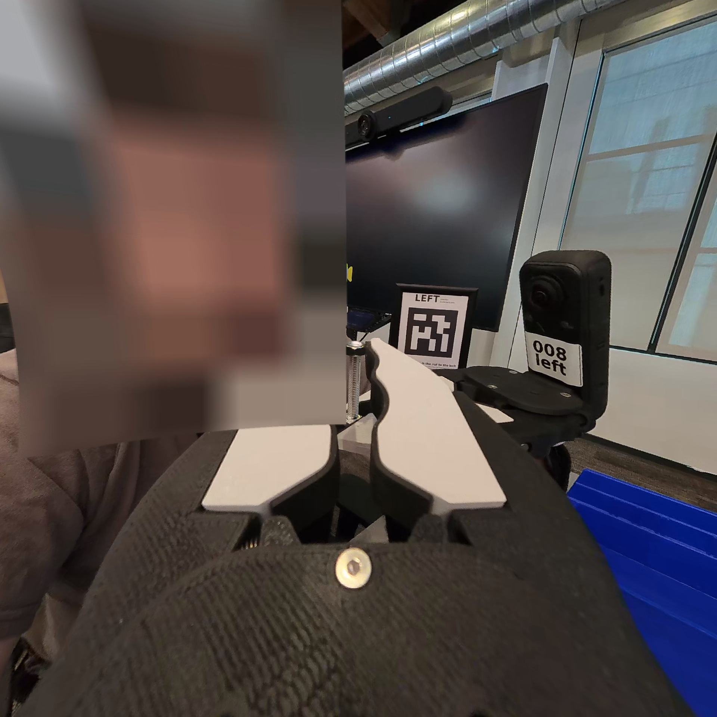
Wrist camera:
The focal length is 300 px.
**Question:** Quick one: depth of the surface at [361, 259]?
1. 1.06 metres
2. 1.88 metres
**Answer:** 2

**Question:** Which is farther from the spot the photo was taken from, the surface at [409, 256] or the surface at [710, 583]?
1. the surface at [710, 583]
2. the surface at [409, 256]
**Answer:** 2

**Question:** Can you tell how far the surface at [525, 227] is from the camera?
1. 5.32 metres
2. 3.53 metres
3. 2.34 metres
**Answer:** 3

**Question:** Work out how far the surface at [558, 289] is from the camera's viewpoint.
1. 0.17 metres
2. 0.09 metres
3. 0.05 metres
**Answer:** 1

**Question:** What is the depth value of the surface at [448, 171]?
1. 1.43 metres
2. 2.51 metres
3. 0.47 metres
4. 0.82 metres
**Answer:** 1

